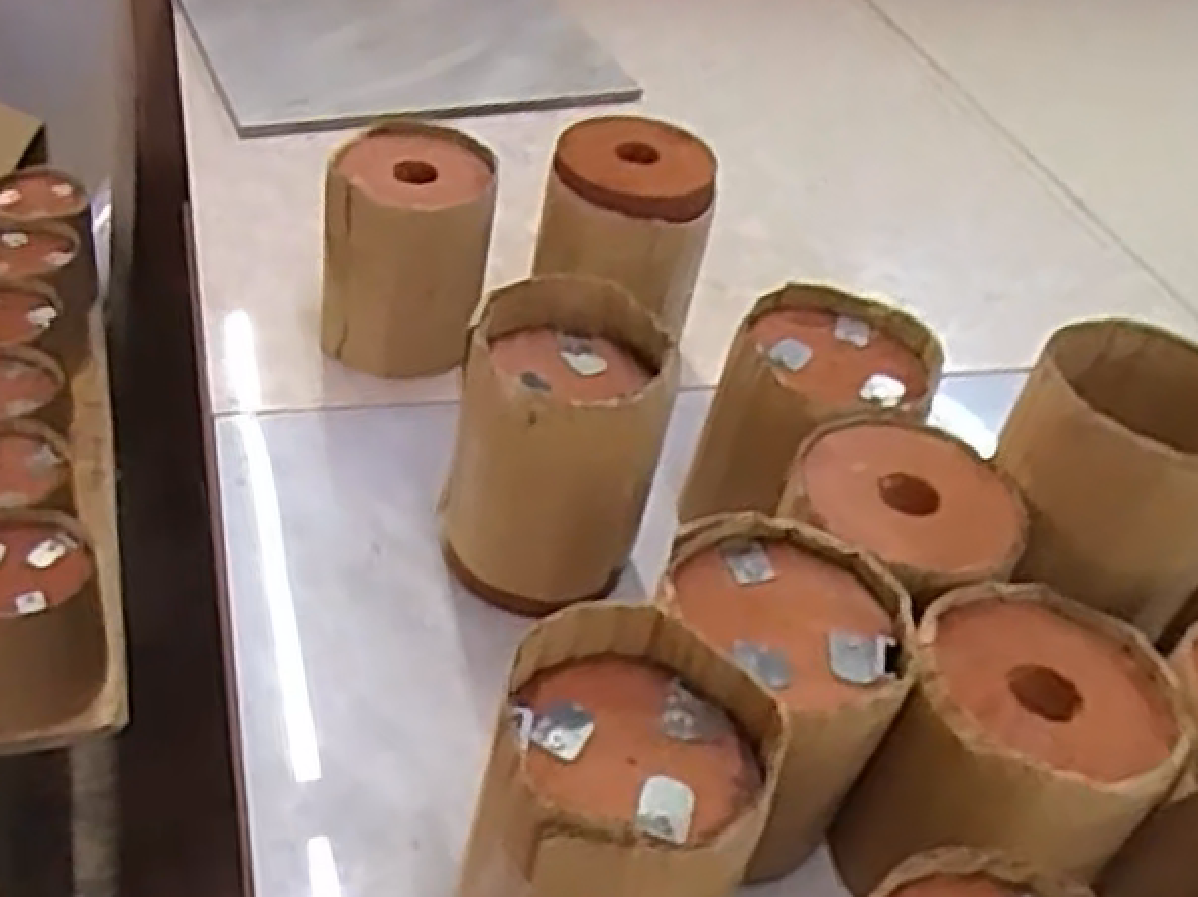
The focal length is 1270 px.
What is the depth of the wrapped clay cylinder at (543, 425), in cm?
53.6
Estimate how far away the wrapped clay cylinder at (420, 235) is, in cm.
66.3
